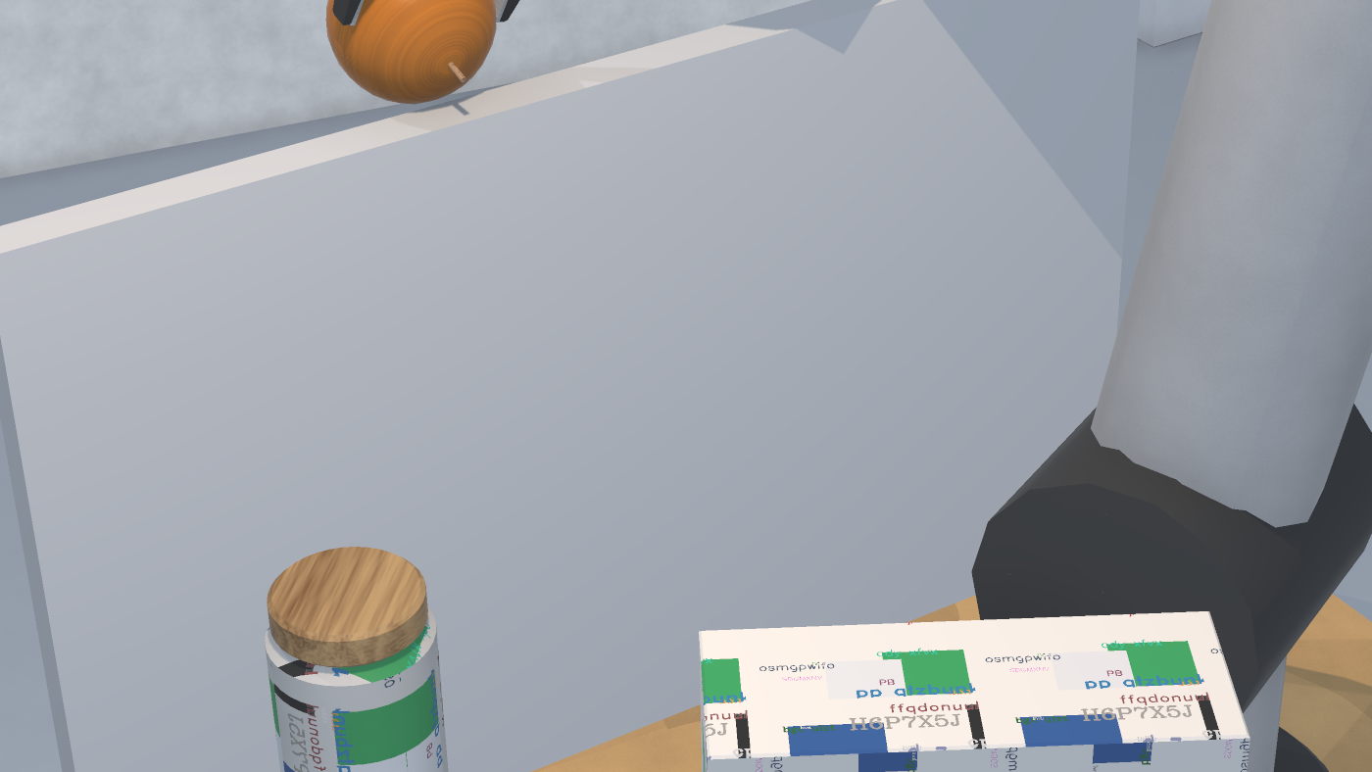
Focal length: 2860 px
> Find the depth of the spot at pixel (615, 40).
3.776m.
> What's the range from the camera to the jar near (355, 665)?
1.026m.
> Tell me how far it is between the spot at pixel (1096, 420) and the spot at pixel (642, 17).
2.811m.
